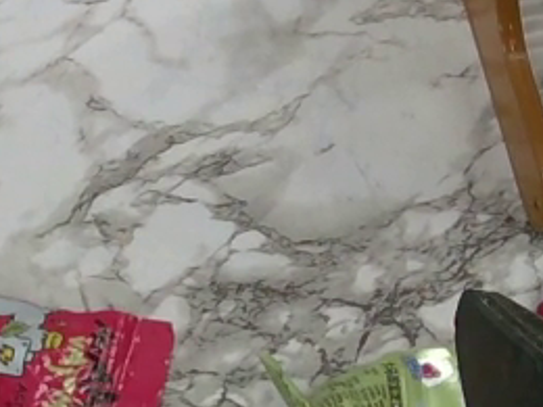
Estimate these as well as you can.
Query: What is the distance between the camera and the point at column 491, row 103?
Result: roughly 420 millimeters
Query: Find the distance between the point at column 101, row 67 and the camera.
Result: roughly 457 millimeters
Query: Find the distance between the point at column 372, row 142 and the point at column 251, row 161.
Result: roughly 63 millimeters
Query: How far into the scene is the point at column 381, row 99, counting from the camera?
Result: roughly 429 millimeters
